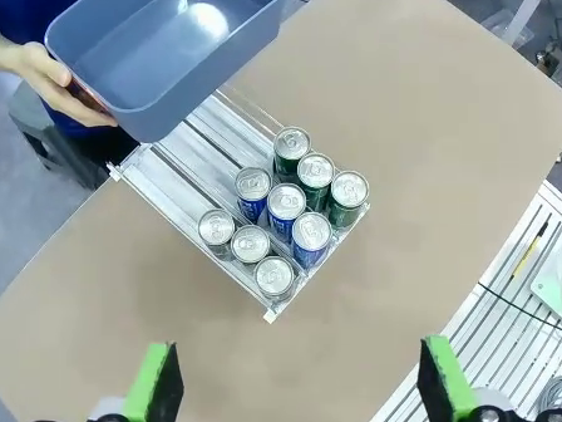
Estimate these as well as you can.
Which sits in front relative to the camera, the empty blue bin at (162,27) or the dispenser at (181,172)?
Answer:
the empty blue bin
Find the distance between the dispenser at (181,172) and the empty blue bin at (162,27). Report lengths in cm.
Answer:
about 25.9 centimeters
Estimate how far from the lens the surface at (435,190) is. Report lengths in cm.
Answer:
about 74.9 centimeters
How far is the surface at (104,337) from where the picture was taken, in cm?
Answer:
about 68.0 centimeters
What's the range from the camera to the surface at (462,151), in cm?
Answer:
about 77.2 centimeters
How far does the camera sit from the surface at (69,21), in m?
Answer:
about 0.492 meters
